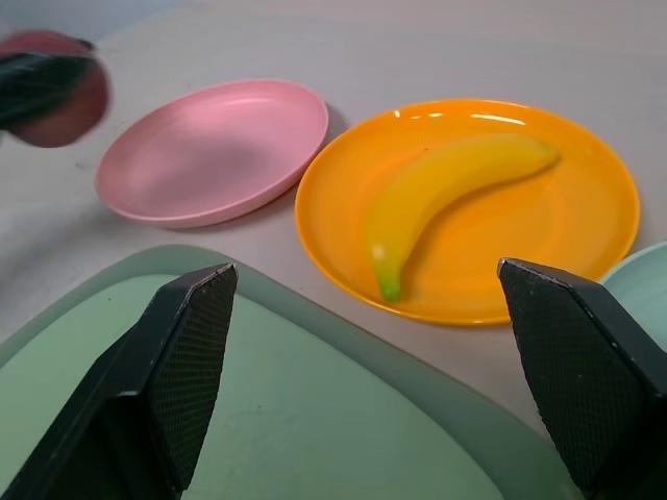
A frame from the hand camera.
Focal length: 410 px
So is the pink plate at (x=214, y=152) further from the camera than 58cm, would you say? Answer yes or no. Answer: no
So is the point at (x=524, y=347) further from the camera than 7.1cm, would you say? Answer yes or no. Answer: yes
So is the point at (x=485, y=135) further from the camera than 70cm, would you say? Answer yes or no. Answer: no
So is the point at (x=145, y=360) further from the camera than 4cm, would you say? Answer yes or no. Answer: yes
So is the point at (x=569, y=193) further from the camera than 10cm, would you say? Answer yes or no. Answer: yes
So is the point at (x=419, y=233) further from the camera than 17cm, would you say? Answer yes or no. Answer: yes
